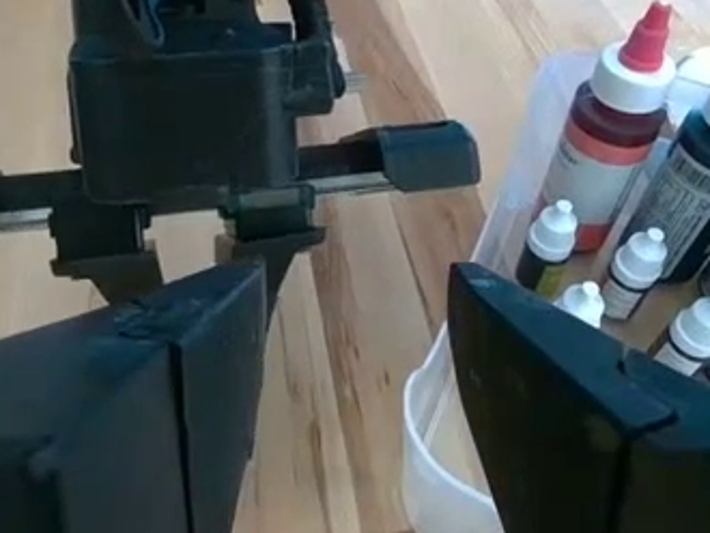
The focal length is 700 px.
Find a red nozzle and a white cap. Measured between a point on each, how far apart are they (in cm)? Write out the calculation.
Red nozzle: at (642, 50), depth: about 24.4 cm
White cap: at (551, 233), depth: about 27.5 cm
Offset across the image: about 7.0 cm
Depth offset = 27.5 - 24.4 = 3.1 cm
Total distance = sqrt(offset across the image^2 + depth offset^2) = sqrt(7.0^2 + 3.1^2) = 7.7 cm
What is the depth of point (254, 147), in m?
0.147
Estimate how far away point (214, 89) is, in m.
0.143
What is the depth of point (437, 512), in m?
0.230
